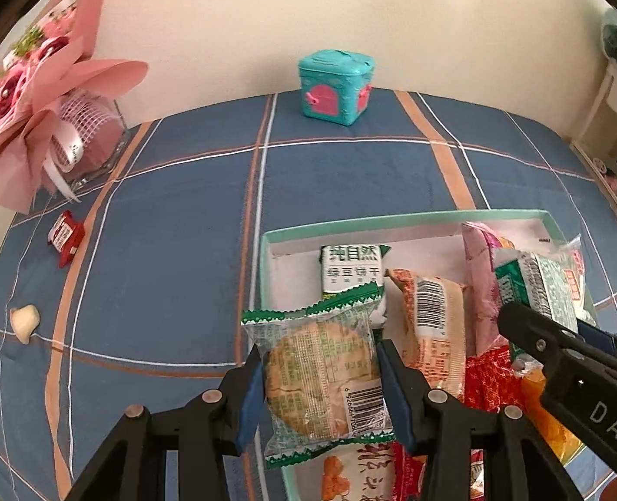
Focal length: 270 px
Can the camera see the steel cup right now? nope
Depth to the mint-green tray @ (x=392, y=222), please. A rough figure will do. Answer "NOT_FOUND" if you can't see it. about 19 centimeters
What is the depth value of the spot at pixel (x=463, y=133)? A rough figure will do. about 30 centimeters
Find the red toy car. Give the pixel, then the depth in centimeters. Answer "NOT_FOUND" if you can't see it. NOT_FOUND
